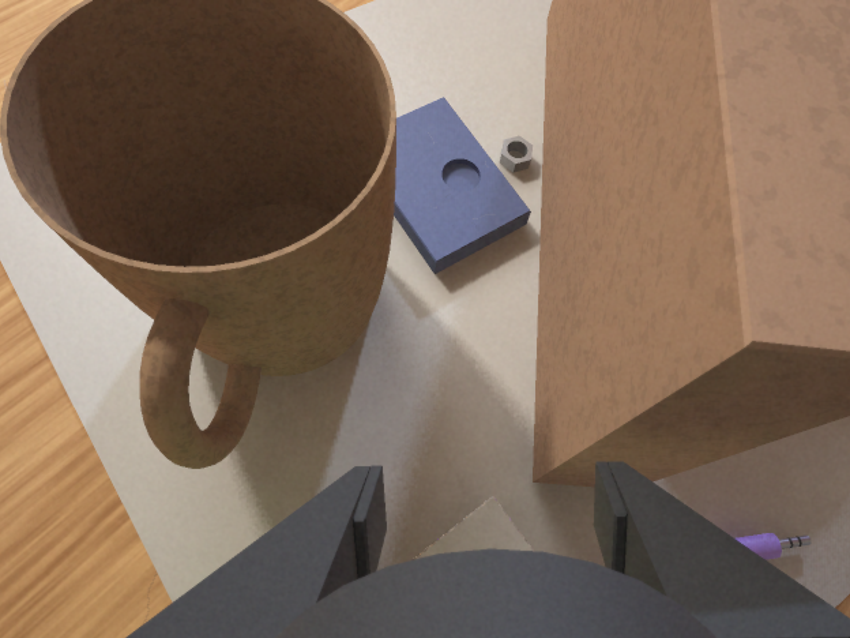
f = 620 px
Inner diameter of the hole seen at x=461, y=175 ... 1.6 cm
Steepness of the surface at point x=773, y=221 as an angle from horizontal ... 0°
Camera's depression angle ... 68°
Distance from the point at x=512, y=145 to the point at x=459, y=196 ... 4.0 cm
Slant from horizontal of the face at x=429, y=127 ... 0°
